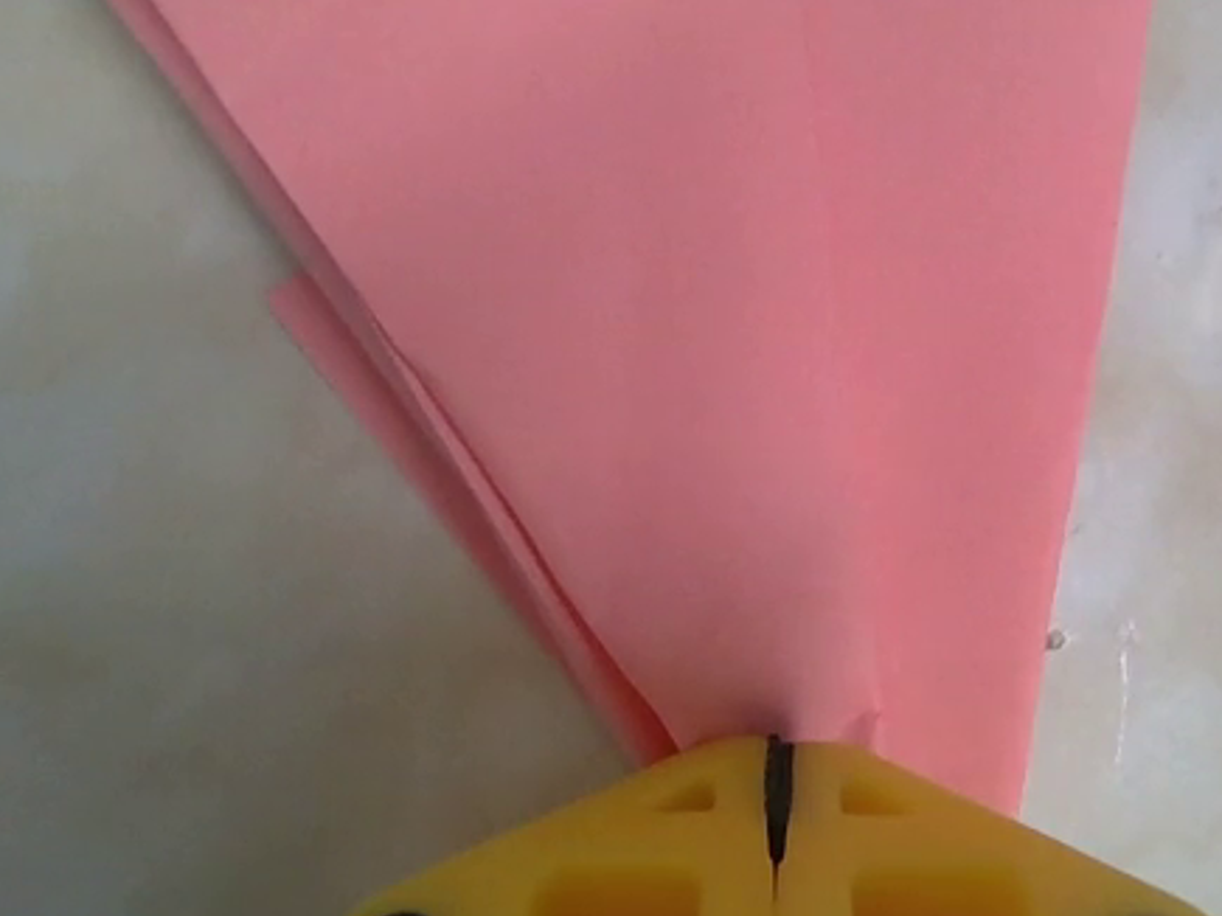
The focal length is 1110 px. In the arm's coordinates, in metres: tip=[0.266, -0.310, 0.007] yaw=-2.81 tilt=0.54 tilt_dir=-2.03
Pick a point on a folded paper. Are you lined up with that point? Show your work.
Folded paper: pixel (734, 223)
Going straight down, the gripper lands at: (777, 803)
Error right in the image ≈ -0.006 m
Error up in the image ≈ 0.048 m
Image right, in the arm's axes = (cos(yaw), sin(yaw)) = (cos(-2.81), sin(-2.81)) = (-0.946, -0.326)
Image up, in the arm's axes = (-sin(yaw), cos(yaw)) = (0.326, -0.946)
Move = error right × image right + error up × image up = -0.006 × (-0.946, -0.326) + 0.048 × (0.326, -0.946) = (0.021, -0.043) m
New position = tip + move = (0.266, -0.310) + (0.021, -0.043) = (0.287, -0.353) m
Length of the move = √(0.021² + (-0.043)²) = 0.048 m
Lined up (within 0.02 m)? 0.048 ≥ 0.02, so no
